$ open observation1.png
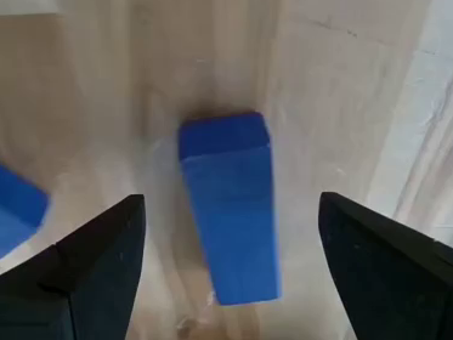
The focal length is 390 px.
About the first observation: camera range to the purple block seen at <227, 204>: 4.5 in
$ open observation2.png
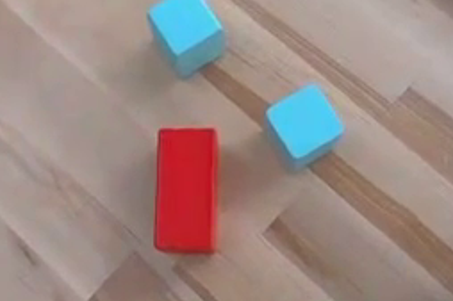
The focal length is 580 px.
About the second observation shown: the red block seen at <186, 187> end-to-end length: 2.5 in
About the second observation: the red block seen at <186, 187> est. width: 1.2 in
